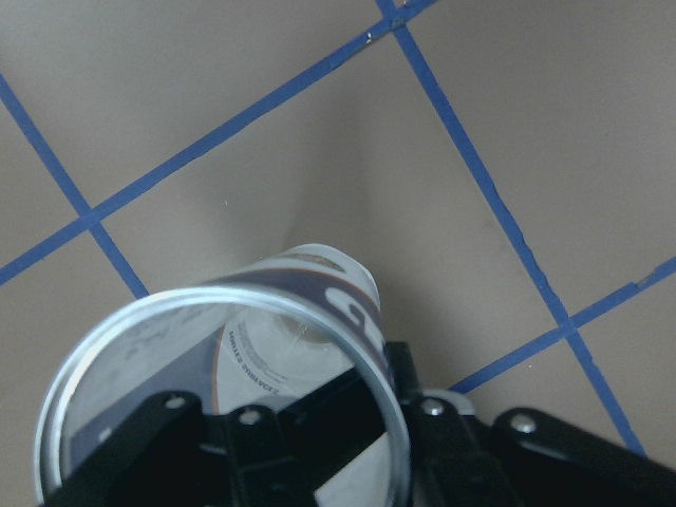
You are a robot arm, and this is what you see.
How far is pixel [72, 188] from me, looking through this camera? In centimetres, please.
around 33.3cm
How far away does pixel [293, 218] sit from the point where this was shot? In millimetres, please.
around 336mm
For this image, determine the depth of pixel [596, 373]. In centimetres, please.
around 35.1cm
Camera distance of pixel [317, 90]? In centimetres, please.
around 32.5cm
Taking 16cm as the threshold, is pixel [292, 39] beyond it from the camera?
yes
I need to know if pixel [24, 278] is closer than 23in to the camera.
yes
